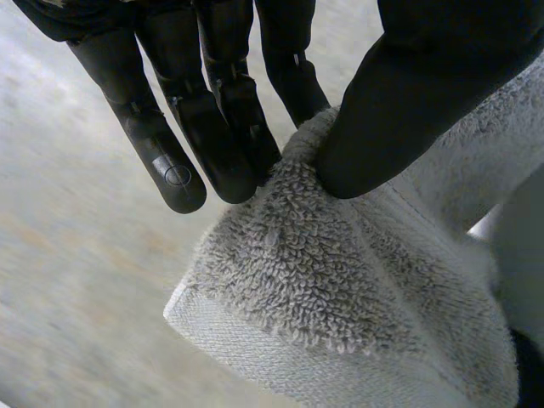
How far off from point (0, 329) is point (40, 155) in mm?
293

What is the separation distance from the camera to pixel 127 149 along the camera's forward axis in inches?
23.52

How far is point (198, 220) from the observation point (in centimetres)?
58.1

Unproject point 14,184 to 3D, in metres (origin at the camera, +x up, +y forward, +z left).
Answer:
(0.038, 0.573, 0.447)

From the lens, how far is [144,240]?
56.9cm

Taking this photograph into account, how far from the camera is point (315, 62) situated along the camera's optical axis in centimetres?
65.3

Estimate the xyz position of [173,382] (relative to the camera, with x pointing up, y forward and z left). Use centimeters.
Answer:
(-28.1, 53.1, 15.9)

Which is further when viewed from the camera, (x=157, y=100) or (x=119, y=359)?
(x=157, y=100)

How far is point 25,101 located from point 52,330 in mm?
409

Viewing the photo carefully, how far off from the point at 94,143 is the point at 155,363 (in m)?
0.394

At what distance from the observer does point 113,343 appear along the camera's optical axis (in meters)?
0.536

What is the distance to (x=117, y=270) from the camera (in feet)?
1.829

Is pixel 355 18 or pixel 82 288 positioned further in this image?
pixel 355 18

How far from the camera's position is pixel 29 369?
522mm

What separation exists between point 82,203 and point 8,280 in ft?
0.549

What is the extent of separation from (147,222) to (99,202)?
0.092 meters

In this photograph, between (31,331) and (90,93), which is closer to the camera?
(31,331)

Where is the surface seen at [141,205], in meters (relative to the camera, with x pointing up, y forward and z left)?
(0.003, 0.580, 0.229)

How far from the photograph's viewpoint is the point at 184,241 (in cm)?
57.3

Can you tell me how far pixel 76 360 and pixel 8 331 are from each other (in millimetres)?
120

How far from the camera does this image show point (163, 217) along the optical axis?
1.898ft
